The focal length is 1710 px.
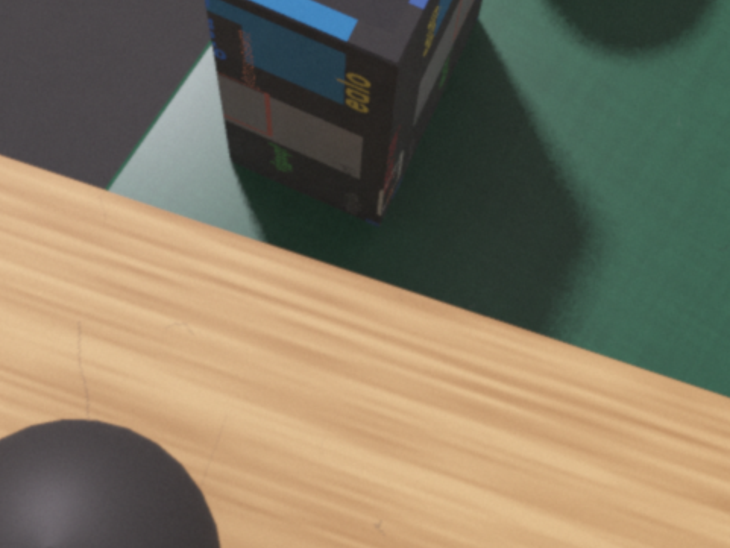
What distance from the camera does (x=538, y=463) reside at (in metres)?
0.270

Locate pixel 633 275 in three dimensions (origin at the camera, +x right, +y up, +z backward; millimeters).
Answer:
(100, -1, -643)

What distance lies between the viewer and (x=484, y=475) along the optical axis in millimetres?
270

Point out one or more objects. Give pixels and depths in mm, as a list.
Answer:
- ball (72, 539): 223 mm

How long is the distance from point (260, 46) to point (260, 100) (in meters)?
0.050

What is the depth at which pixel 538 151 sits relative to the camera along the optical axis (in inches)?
25.78

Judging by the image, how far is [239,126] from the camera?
0.605 meters

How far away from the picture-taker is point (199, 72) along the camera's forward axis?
66.0 cm

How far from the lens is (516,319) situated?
63.8 centimetres

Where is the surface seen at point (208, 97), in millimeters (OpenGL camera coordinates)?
(-60, 68, -657)

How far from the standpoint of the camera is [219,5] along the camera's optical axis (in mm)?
503

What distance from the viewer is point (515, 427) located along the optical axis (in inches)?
10.70
